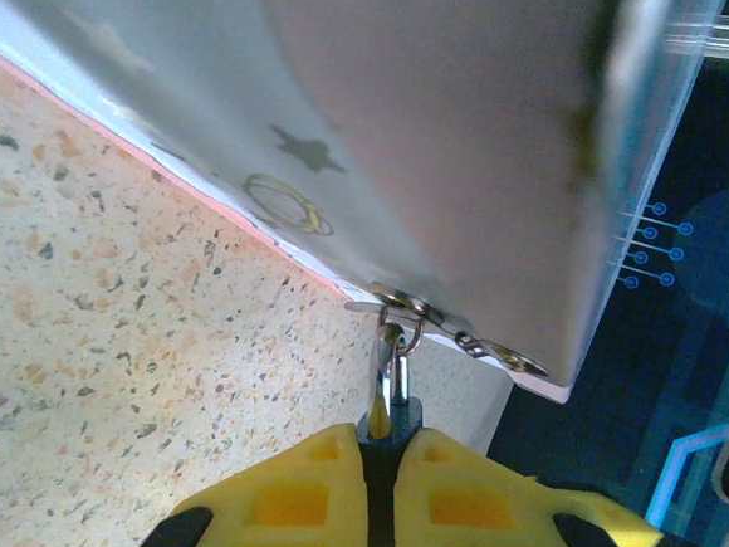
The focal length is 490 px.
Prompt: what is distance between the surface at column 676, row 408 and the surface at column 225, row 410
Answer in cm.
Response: Roughly 66.3 cm.

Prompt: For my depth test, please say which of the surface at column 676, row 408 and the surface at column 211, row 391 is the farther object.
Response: The surface at column 676, row 408.

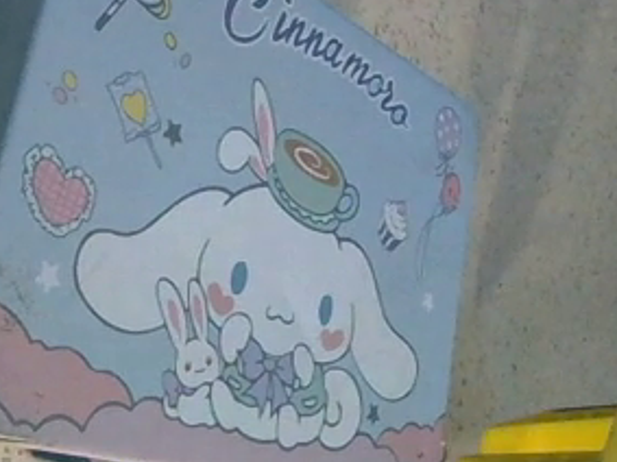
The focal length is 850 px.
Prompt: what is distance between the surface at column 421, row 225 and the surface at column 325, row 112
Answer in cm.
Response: Roughly 5.6 cm.

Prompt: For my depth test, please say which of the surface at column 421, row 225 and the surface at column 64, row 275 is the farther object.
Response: The surface at column 421, row 225.

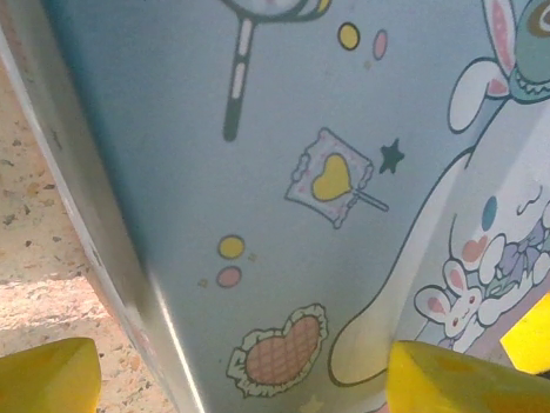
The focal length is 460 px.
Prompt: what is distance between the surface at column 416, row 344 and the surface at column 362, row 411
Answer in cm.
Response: Roughly 1.7 cm.

